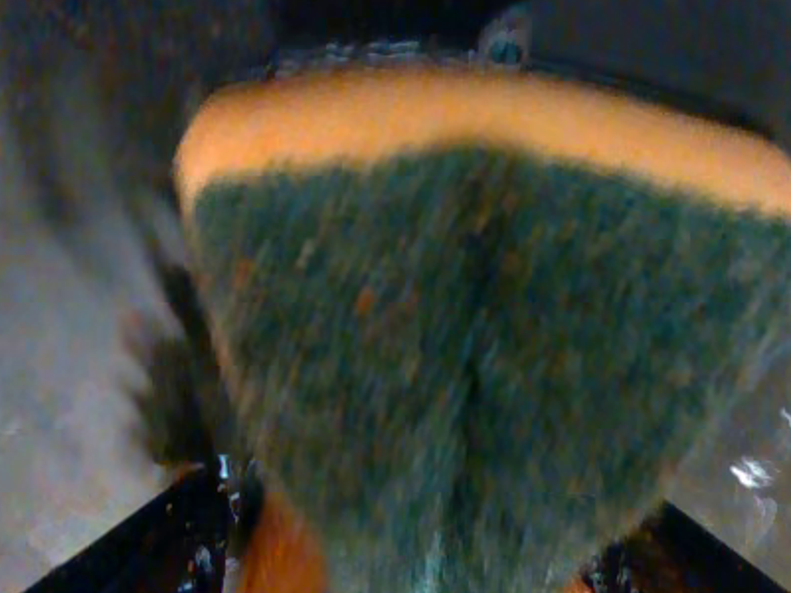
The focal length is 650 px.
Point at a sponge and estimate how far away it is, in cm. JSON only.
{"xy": [499, 248], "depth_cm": 4.9}
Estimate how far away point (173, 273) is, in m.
0.079
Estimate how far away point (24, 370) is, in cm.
8.4
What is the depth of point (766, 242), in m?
0.047
